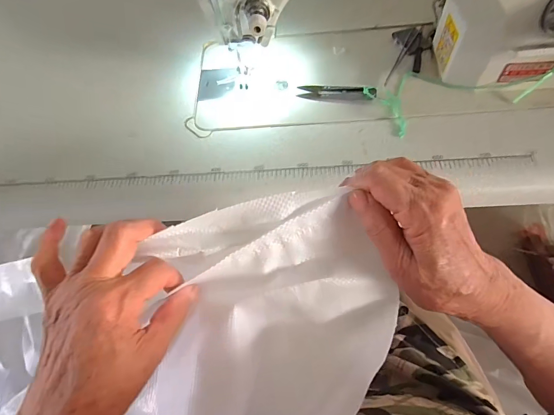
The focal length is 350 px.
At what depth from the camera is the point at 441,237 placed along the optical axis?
205 millimetres

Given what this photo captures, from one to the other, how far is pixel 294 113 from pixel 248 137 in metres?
0.066

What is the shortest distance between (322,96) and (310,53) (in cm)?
7.9

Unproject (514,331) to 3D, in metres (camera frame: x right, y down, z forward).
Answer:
(0.156, 0.082, 0.228)

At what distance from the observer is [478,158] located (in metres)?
0.369

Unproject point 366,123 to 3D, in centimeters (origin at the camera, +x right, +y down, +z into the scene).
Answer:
(10.6, -9.9, 40.9)

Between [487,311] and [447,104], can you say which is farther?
[447,104]

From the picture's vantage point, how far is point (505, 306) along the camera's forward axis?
0.227m

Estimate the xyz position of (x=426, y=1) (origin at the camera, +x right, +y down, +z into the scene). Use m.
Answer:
(0.203, -0.281, 0.470)

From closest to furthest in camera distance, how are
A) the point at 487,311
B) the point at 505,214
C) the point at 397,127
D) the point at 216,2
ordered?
the point at 487,311, the point at 216,2, the point at 397,127, the point at 505,214

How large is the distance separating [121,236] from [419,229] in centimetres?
18.2

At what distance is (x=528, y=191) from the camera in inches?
14.73

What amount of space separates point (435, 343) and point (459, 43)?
358 mm

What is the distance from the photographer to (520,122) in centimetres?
40.0

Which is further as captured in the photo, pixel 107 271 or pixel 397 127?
pixel 397 127

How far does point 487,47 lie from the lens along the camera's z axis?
0.367 m

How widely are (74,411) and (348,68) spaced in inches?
17.48

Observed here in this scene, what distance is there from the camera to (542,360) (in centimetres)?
23.3

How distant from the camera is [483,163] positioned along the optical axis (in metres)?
0.366

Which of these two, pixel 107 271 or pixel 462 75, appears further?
pixel 462 75

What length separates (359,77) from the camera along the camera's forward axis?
0.441 metres

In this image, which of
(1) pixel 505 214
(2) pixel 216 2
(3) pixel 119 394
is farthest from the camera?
(1) pixel 505 214

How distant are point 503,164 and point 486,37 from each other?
13.3cm
